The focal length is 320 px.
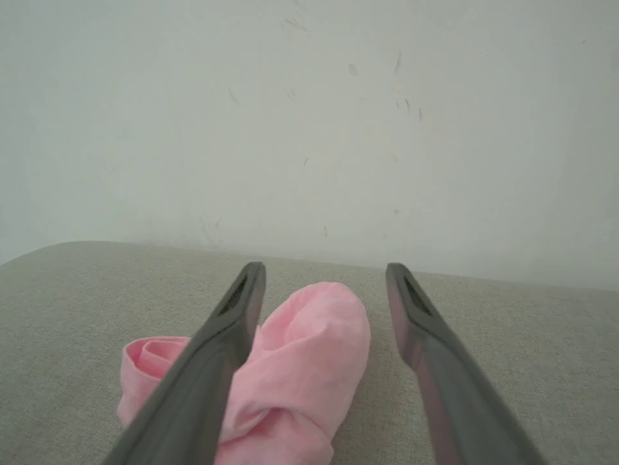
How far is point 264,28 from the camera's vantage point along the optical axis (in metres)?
0.463

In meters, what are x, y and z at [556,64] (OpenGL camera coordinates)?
(0.300, 0.205, -0.362)

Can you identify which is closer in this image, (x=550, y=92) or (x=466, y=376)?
(x=466, y=376)

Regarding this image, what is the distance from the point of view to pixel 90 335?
1.053 feet

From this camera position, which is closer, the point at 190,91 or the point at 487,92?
the point at 487,92

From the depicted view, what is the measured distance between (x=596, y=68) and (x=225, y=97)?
1.691 ft

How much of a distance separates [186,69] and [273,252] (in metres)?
0.356

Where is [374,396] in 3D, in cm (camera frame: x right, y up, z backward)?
(4.8, -12.4, -23.6)

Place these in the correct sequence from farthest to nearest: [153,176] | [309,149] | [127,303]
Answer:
[153,176] > [309,149] > [127,303]

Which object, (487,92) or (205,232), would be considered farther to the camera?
(205,232)

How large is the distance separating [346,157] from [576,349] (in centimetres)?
37.4

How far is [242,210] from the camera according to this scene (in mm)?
622

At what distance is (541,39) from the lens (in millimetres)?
356

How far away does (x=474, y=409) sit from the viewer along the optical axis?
0.195 ft

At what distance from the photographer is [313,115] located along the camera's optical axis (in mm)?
495

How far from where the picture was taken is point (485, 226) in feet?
1.568

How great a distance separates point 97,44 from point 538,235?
80.7 centimetres

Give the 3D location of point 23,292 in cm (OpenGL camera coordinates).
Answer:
(-37.3, -7.8, -42.0)

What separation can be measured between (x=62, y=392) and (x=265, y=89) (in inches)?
17.66

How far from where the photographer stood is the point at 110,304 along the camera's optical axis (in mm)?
370

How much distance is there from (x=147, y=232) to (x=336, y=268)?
505 mm

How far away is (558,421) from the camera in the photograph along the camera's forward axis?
8.17 inches

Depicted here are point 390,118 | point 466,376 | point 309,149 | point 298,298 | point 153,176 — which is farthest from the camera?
point 153,176
